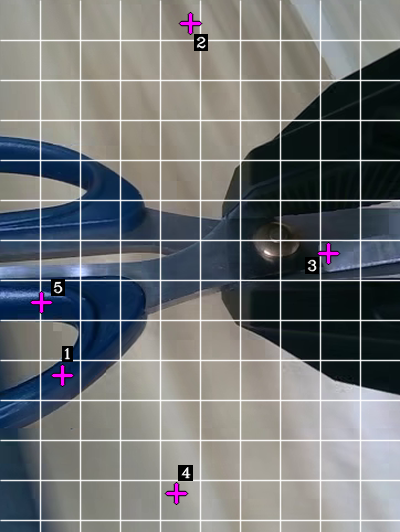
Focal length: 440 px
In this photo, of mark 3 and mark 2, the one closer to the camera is mark 3.
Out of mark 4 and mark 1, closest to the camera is mark 1.
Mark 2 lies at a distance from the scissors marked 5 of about 8 inches.
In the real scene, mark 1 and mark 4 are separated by 6 inches, point to point.
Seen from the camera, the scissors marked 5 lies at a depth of 3 inches.
